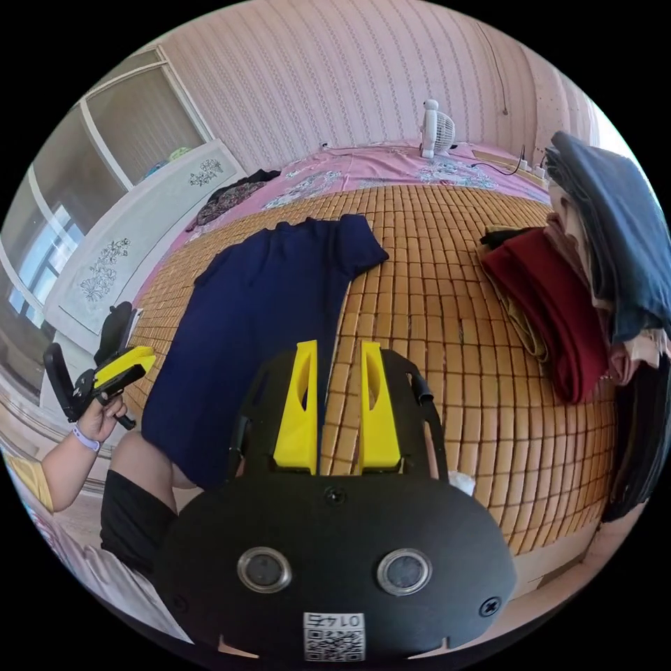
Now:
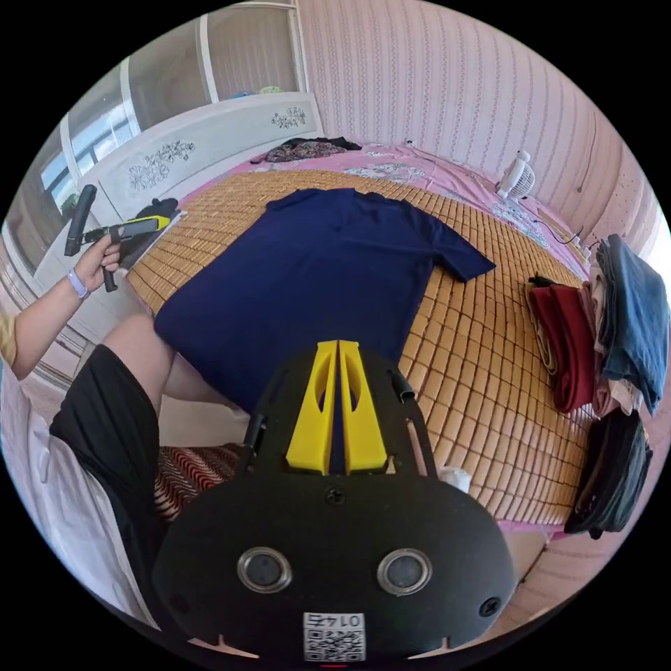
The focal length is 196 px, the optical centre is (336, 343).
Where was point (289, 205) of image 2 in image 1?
[211, 276]
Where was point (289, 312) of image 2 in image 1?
[221, 403]
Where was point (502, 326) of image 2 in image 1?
[454, 328]
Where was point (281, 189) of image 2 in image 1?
[208, 257]
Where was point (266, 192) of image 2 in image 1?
[197, 265]
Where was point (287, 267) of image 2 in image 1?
[214, 352]
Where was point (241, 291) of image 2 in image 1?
[186, 389]
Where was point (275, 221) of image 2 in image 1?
[204, 298]
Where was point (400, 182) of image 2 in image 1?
[314, 195]
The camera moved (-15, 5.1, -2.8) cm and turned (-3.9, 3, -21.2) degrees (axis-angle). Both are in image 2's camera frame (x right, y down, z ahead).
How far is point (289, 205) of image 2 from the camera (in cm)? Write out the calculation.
Same point in image 1: (211, 276)
Lens distortion: too large to triangulate
Estimated depth ≈ 47.1 cm
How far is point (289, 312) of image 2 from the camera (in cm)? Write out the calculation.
Same point in image 1: (221, 403)
Lens distortion: too large to triangulate
Estimated depth ≈ 30.9 cm
